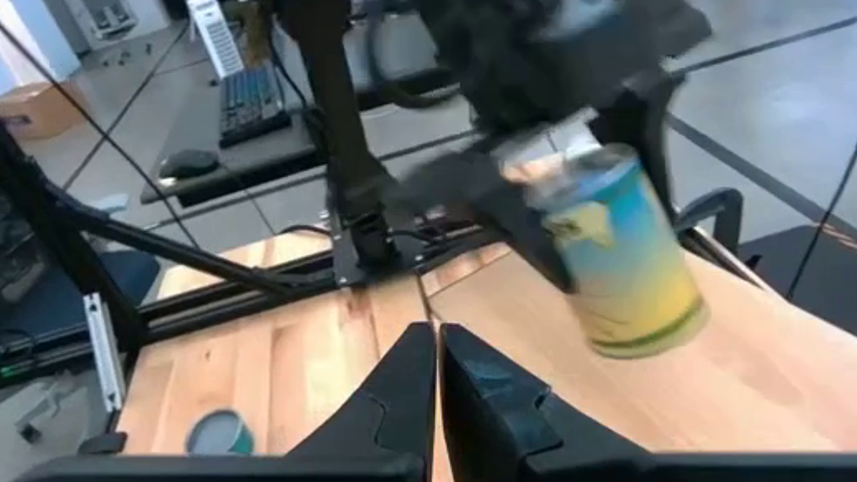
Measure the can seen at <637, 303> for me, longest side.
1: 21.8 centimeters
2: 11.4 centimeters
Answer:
2: 11.4 centimeters
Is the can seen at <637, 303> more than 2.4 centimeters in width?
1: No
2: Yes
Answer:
2: Yes
